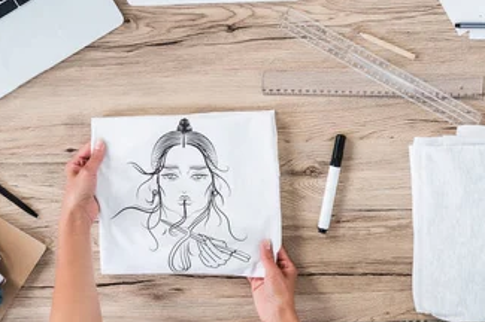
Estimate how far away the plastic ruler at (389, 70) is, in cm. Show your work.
Edge pixels: (282, 15), (479, 124)
True size across the line of sight ≈ 30.9 cm
Size in the image = √((479 − 282)² + (124 − 15)²) = 225 px
Focal length ≈ 690 px
Depth = focal length × true size ÷ size in the image = 690 × 30.9 ÷ 225 = 94.8 cm
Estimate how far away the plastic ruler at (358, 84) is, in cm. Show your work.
Edge pixels: (260, 83), (484, 85)
True size across the line of sight ≈ 30.8 cm
Size in the image = √((484 − 260)² + (85 − 83)²) = 224 px
Depth = focal length × true size ÷ size in the image = 690 × 30.8 ÷ 224 = 94.9 cm
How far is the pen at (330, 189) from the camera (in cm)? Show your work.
Edge pixels: (341, 134), (322, 233)
True size across the line of sight ≈ 13.9 cm
Size in the image = √((341 − 322)² + (233 − 134)²) = 101 px
Depth = focal length × true size ÷ size in the image = 690 × 13.9 ÷ 101 = 95.0 cm
